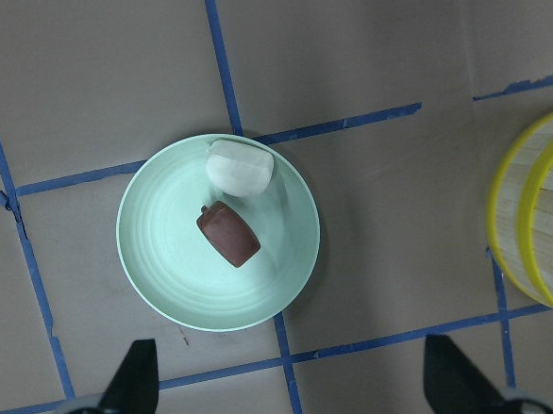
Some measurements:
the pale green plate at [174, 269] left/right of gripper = left
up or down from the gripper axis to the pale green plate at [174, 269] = down
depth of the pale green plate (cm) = 45.6
